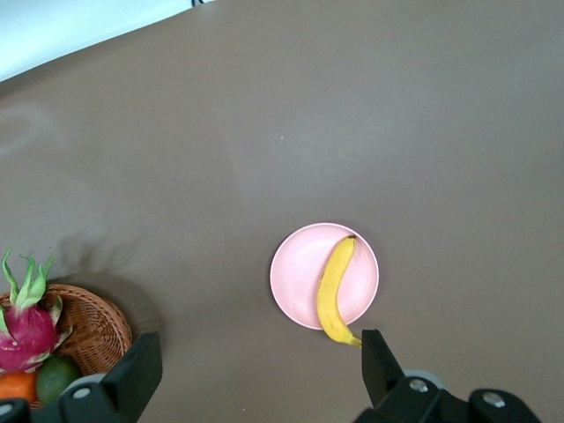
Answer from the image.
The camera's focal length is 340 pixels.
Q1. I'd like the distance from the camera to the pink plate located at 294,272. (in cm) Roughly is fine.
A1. 63cm

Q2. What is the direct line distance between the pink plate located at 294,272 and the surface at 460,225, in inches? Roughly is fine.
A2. 13in

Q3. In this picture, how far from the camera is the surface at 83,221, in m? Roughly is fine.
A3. 0.63m

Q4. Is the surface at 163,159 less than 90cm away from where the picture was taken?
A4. yes

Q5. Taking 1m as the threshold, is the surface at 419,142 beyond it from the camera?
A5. no

